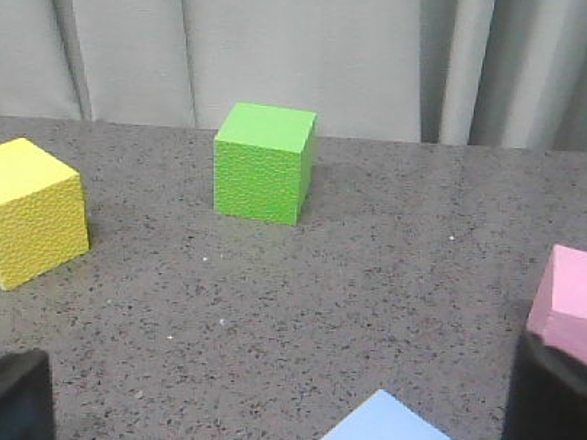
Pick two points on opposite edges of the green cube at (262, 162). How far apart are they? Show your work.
True size ≈ 8.1 cm
Edge pixels: (255, 217), (270, 107)
Apparent size = √((270 - 255)² + (217 - 107)²) = 111 px
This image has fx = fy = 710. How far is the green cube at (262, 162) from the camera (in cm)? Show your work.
Distance from the camera = focal length · true size / apparent size = 710 · 8.1 / 111 = 51.8 cm
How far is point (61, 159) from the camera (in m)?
0.562
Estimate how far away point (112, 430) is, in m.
0.353
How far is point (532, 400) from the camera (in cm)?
9.7
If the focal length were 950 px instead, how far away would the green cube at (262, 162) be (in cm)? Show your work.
Distance from the camera = focal length · true size / apparent size = 950 · 8.1 / 111 = 69.3 cm
